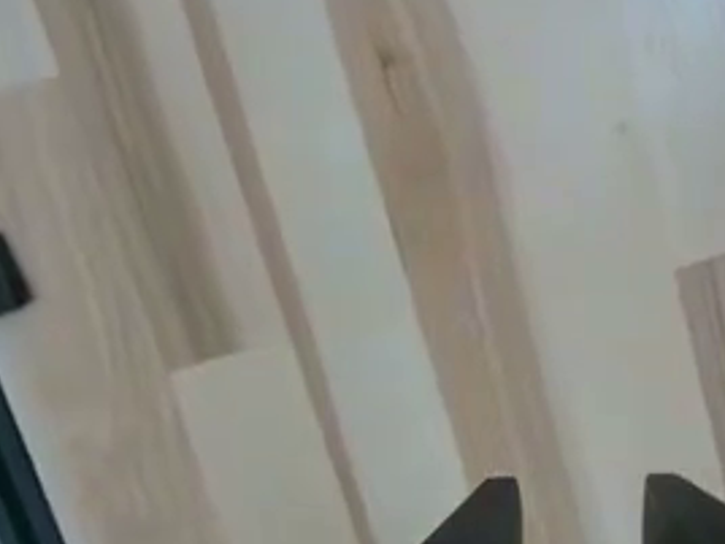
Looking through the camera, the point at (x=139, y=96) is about 30.8 cm away.
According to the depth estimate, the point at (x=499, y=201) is 30.2 cm from the camera.
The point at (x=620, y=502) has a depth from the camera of 30.8 cm.
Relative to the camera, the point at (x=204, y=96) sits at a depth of 30.6 cm.
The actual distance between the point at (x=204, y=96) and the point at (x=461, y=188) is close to 9.0 cm.
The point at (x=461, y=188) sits 30.3 cm from the camera.
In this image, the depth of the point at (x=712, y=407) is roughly 30.2 cm.
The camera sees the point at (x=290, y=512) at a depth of 31.8 cm.
